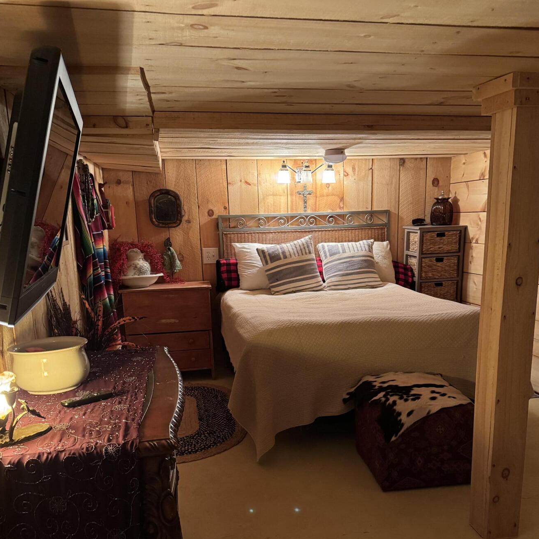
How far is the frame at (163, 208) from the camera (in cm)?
481.6
